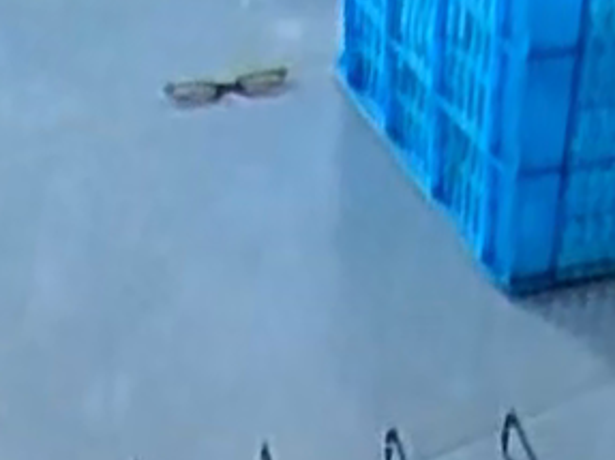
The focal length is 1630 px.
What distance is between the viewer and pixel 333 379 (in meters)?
1.289

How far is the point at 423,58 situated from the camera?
1463 millimetres

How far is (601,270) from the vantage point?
1412mm

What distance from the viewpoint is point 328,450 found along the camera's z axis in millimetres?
1197

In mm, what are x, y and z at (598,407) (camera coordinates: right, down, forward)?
(227, 140, 1290)

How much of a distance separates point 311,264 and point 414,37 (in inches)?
8.93

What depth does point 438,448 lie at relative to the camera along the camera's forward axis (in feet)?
4.034

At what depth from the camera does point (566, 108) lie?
132.6 centimetres

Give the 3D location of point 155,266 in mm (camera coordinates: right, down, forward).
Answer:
(-132, 32, 1407)

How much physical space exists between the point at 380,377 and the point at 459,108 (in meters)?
0.262

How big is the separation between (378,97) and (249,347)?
34.4 cm

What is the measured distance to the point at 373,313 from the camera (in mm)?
1365

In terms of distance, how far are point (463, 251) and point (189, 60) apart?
36.75 inches

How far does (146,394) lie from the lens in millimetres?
1273

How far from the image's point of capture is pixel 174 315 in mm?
1365

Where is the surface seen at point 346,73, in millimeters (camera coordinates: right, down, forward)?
(36, -152, 1604)

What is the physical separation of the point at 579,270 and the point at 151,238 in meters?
0.369

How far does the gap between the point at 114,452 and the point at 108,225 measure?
1.015 feet
